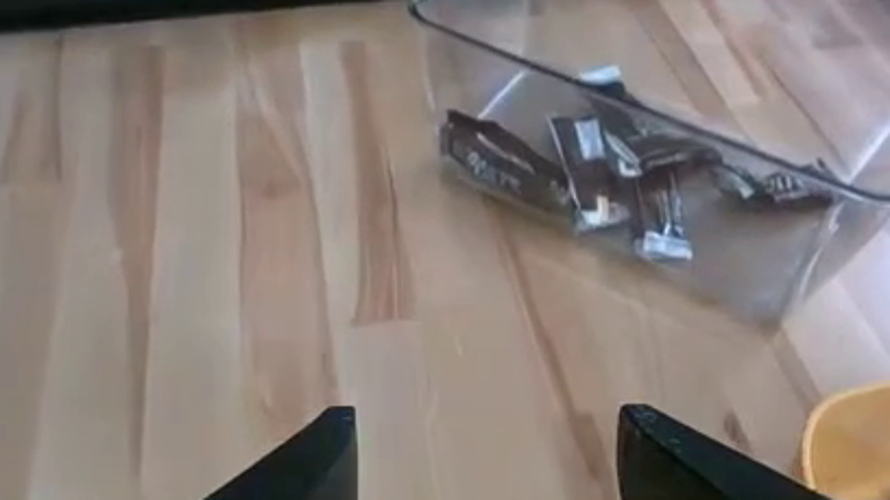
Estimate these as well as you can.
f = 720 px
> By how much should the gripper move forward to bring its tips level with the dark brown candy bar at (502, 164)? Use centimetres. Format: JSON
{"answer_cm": 29.0}
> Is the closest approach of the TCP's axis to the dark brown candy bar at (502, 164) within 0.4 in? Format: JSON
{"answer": false}
